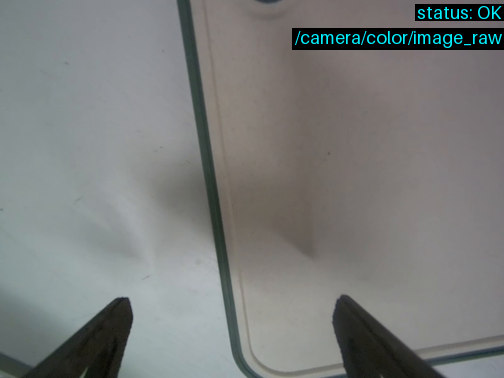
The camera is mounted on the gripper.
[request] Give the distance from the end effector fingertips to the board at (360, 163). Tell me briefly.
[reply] Roughly 92 mm.
